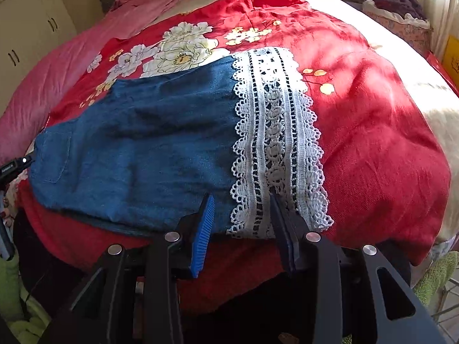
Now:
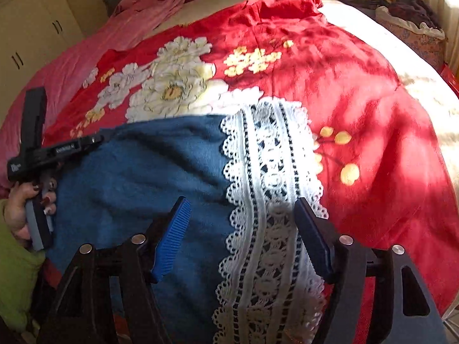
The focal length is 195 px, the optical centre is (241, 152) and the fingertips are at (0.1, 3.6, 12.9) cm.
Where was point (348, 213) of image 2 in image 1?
[329, 109]
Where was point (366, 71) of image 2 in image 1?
[340, 37]
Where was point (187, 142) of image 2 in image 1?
[203, 77]
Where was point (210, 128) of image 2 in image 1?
[222, 65]
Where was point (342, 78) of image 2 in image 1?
[319, 40]
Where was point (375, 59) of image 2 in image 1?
[348, 30]
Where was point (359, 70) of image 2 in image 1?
[333, 36]
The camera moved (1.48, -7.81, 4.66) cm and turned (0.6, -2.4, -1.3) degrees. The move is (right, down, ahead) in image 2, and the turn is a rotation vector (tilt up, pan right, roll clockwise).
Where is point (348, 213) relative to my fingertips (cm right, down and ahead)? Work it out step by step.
In image 1: (329, 109)
Lens distortion: too large to triangulate
Estimated depth ≈ 11.5 cm
Right of the camera ≈ 7.4 cm
Down from the camera ≈ 4.3 cm
From the fingertips = (right, down, depth) − fingertips = (7.4, 4.3, 11.5) − (0.1, 3.6, 12.9) = (7.3, 0.7, -1.4) cm
If I closed now, would that point be between the fingertips? no
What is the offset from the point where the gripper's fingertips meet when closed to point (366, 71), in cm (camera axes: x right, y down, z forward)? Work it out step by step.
In image 1: (340, 37)
Lens distortion: too large to triangulate
Estimated depth ≈ 19.5 cm
Right of the camera ≈ 15.9 cm
Down from the camera ≈ -10.3 cm
From the fingertips = (right, down, depth) − fingertips = (15.9, -10.3, 19.5) − (0.1, 3.6, 12.9) = (15.8, -13.9, 6.6) cm
If I closed now, would that point be between the fingertips? no
